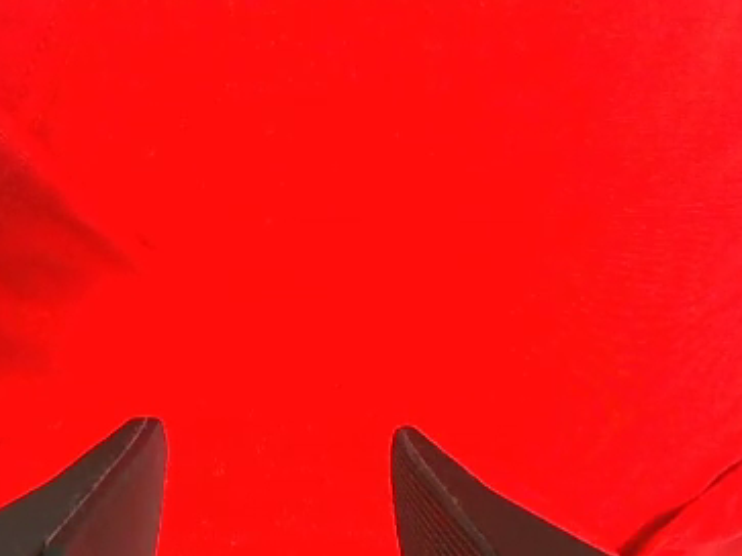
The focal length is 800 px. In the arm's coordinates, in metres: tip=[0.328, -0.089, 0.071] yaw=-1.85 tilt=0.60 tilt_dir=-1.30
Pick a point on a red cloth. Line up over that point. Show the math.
Red cloth: pixel (532, 152)
Going straight down, the gripper lands at: (154, 305)
Offset right in the image ≈ 0.112 m
Offset up in the image ≈ 0.019 m
Image right, in the arm's axes = (cos(yaw), sin(yaw)) = (cos(-1.85), sin(-1.85)) = (-0.276, -0.961)
Image up, in the arm's axes = (-sin(yaw), cos(yaw)) = (0.961, -0.276)
Move = offset right × image right + offset up × image up = 0.112 × (-0.276, -0.961) + 0.019 × (0.961, -0.276) = (-0.013, -0.113) m
New position = tip + move = (0.328, -0.089) + (-0.013, -0.113) = (0.315, -0.202) m
Length of the move = √((-0.013)² + (-0.113)²) = 0.114 m
Lined up to begin with (within 0.02 m)? 0.114 ≥ 0.02, so no
